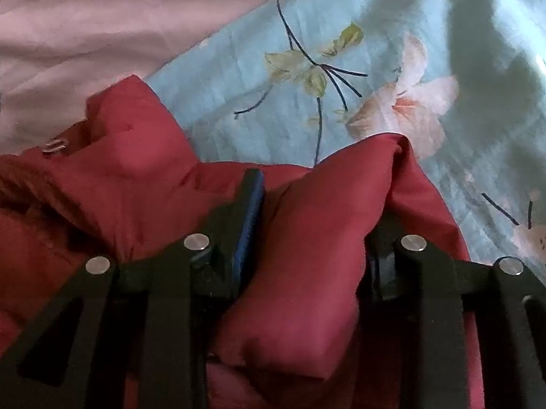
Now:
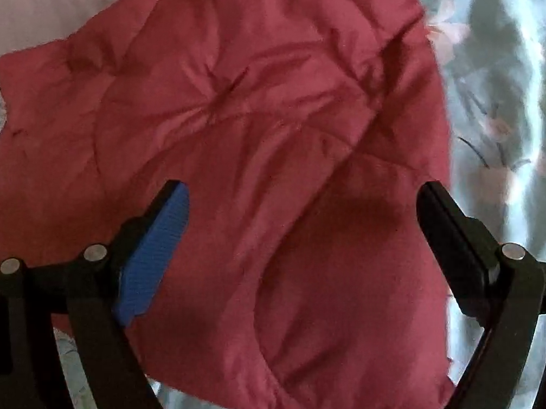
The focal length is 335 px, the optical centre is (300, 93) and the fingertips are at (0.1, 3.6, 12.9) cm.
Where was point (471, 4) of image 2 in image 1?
[447, 40]
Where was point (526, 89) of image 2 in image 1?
out of view
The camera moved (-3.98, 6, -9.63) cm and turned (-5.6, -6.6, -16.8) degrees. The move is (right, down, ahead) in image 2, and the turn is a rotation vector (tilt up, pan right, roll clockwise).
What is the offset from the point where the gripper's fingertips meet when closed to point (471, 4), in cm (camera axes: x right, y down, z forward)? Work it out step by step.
Match in image 1: (447, 40)
Lens distortion: too large to triangulate
Depth by eye ≈ 25.6 cm
Right of the camera ≈ 14.9 cm
Down from the camera ≈ -7.8 cm
Offset = (right, down, depth) − fingertips = (14.9, -7.8, 25.6) − (0.1, 3.6, 12.9) = (14.8, -11.4, 12.7) cm
Between the fingers? no
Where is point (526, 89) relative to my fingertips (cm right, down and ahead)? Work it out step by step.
Match in image 1: out of view, so can't triangulate
Depth by eye ≈ 19.9 cm
Right of the camera ≈ 16.1 cm
Down from the camera ≈ -0.3 cm
Offset = (right, down, depth) − fingertips = (16.1, -0.3, 19.9) − (0.1, 3.6, 12.9) = (16.0, -3.9, 7.0) cm
Between the fingers? no
